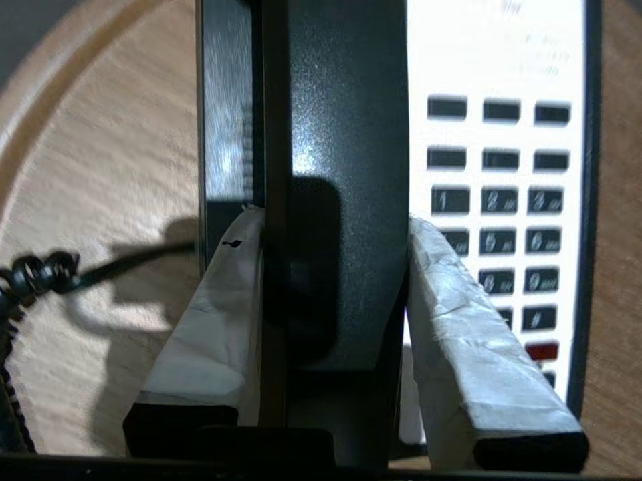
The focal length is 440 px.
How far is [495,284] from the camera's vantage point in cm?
17.5

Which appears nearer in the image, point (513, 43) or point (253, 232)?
point (253, 232)

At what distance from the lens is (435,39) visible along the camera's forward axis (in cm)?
16.1

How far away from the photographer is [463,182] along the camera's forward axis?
167 millimetres

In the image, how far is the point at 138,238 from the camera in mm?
179

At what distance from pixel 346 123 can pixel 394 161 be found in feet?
0.044

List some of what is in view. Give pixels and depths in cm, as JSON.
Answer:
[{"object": "phone handset", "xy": [344, 133], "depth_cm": 9.4}, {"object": "white keypad", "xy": [498, 201], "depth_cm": 17.3}]

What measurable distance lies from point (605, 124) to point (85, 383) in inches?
11.51

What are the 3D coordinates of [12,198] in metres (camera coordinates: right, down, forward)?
(-0.125, -0.017, 0.168)

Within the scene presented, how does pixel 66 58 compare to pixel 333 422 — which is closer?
pixel 333 422

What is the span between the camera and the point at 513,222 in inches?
6.91

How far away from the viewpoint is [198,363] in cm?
6.2

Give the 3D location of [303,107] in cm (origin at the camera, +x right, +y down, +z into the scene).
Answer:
(-0.4, -2.8, 9.2)

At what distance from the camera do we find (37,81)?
17.2cm

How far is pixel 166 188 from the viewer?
0.184 m

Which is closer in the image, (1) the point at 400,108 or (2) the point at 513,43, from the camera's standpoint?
(1) the point at 400,108

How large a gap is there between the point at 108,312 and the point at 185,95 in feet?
0.324

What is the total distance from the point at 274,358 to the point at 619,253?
9.20 inches
